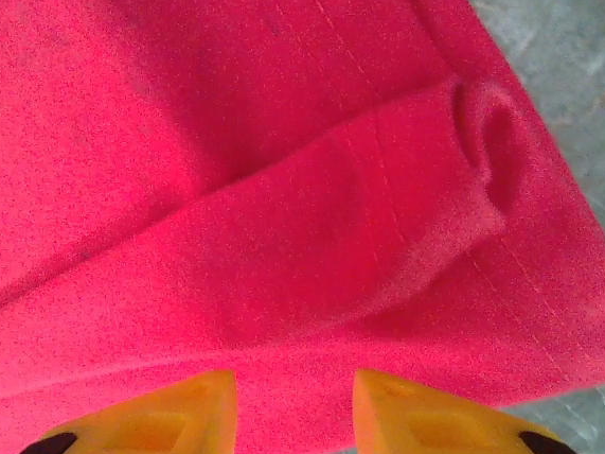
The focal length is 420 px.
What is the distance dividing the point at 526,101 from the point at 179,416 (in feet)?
0.28

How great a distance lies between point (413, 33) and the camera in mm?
75

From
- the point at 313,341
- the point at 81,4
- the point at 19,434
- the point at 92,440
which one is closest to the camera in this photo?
the point at 92,440

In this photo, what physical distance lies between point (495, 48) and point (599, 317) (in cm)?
6.0

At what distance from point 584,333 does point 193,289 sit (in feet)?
0.29

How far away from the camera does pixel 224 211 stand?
0.10 meters

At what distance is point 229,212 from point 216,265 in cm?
1.4

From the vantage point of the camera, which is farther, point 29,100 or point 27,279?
point 27,279

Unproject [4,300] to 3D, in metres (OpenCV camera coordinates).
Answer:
(-0.093, 0.023, 0.127)

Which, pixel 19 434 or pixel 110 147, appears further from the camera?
pixel 19 434

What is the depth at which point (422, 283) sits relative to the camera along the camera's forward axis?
9.1 centimetres

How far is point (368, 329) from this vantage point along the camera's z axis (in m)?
0.10

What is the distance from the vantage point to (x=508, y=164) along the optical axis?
0.08 m

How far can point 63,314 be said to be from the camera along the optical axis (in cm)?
11.5

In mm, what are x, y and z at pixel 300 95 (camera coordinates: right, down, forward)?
(0, -26, 83)

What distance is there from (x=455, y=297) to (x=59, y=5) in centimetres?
10.5

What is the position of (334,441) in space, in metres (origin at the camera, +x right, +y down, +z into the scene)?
(0.010, 0.065, 0.125)

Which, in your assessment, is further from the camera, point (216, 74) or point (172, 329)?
point (172, 329)

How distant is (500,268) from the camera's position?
0.09 m

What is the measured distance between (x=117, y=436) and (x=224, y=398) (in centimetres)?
2.0

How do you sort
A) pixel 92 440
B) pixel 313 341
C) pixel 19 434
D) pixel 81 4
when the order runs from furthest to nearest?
pixel 19 434 → pixel 313 341 → pixel 81 4 → pixel 92 440

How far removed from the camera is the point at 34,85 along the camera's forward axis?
9.3cm

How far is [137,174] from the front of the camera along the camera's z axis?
0.10 m
